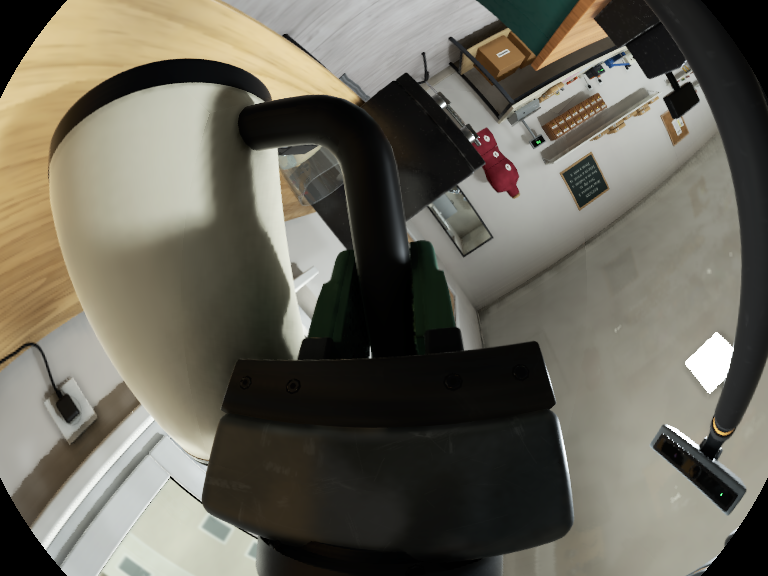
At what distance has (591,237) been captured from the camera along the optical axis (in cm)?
234.6

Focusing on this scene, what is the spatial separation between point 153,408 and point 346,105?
0.164 meters

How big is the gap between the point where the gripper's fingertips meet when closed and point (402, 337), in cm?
3.7

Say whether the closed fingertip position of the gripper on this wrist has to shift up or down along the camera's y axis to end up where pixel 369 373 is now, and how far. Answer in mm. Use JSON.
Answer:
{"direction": "down", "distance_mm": 29}

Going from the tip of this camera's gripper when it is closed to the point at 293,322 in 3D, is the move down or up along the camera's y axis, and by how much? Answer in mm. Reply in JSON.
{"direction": "down", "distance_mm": 26}

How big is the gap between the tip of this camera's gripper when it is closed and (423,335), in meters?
0.057

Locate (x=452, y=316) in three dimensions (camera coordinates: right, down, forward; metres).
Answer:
(0.022, 0.009, 0.082)

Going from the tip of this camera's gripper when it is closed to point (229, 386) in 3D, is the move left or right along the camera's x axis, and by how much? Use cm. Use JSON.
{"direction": "left", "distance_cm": 5.2}

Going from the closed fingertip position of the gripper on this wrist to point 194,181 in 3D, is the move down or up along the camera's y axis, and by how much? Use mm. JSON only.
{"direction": "up", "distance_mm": 33}

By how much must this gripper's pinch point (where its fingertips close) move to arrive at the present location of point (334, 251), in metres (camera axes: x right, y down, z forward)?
(-0.224, -0.156, 1.001)

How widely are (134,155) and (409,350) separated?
13.7 centimetres

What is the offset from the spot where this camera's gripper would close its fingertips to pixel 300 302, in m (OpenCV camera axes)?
(-0.304, 0.059, 0.765)

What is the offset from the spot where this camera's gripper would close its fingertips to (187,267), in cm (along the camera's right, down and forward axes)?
(-7.7, -0.1, -5.4)

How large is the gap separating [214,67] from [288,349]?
0.473 feet

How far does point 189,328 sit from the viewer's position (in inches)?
3.18

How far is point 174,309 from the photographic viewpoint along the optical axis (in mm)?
76

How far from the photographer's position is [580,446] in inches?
37.14

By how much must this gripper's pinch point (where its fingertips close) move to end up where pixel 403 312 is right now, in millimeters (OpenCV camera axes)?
(5, 17, -27)

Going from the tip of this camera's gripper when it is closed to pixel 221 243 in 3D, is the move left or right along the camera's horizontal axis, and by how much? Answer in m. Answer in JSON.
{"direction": "left", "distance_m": 0.068}

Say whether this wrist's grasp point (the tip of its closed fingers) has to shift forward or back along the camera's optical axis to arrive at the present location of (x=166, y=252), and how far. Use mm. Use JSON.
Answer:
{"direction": "back", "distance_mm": 61}
